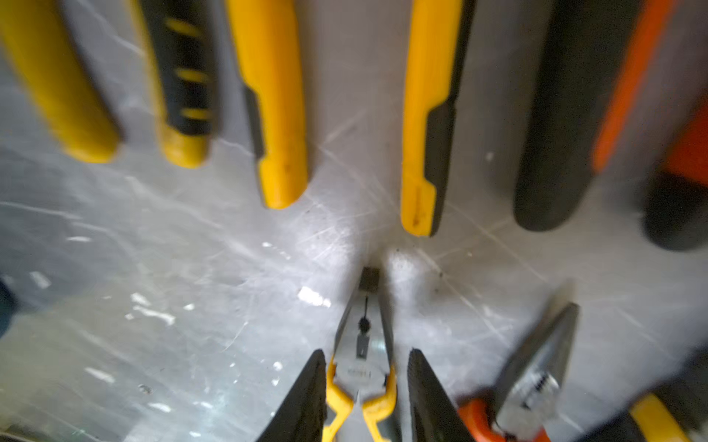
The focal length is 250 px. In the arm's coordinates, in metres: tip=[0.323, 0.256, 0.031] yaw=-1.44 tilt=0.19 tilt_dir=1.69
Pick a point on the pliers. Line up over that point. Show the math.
Pliers: pixel (360, 370)
Where the gripper would land: (364, 355)
Gap right in the image ≈ -0.002 m
Gap up in the image ≈ -0.010 m
Image right, in the arm's axes = (cos(yaw), sin(yaw)) = (cos(-1.44), sin(-1.44)) = (0.130, -0.991)
Image up, in the arm's axes = (-sin(yaw), cos(yaw)) = (0.991, 0.130)
Move = gap right * image right + gap up * image up = -0.002 * (0.130, -0.991) + (-0.010) * (0.991, 0.130) = (-0.010, 0.001) m
New position = tip + move = (0.323, 0.256) + (-0.010, 0.001) = (0.313, 0.257) m
Distance to move = sqrt((-0.010)^2 + 0.001^2) = 0.010 m
Lined up before the move (within 0.02 m)? 0.010 < 0.02, so yes
